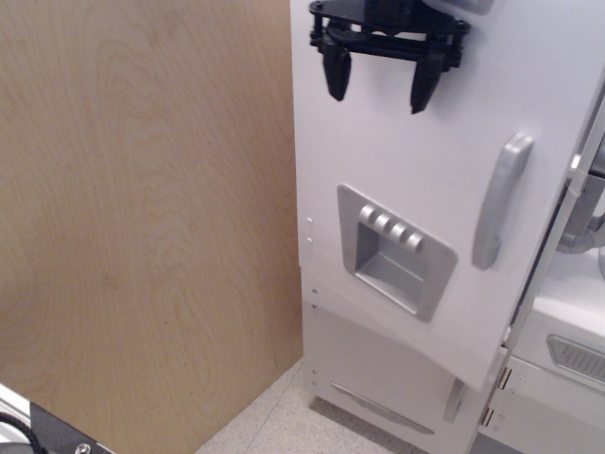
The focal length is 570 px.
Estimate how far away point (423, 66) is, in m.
0.373
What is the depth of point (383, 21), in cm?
35.8
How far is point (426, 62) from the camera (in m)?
0.370
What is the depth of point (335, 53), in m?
0.383
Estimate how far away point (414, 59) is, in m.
0.382
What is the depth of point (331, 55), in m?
0.385
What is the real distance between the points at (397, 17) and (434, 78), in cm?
4.9
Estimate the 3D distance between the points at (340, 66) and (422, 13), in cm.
6.2
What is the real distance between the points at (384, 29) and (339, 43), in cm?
3.3
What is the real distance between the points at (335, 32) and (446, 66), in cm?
7.7
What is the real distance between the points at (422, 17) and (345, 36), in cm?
5.1
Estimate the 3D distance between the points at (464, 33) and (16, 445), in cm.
33.4
